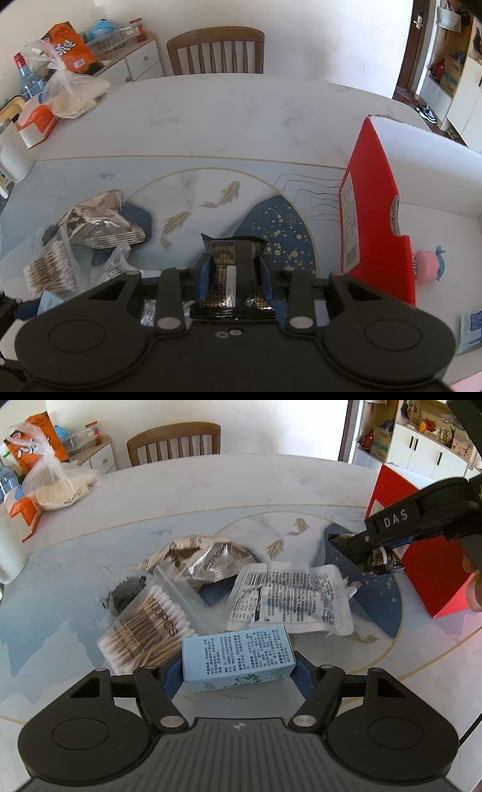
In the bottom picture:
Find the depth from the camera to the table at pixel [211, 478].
~0.390 metres
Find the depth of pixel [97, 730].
~0.049 metres
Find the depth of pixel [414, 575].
~0.232 metres
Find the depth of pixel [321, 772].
~0.040 metres
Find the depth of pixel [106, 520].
~0.314 metres
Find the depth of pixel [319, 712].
~0.065 metres
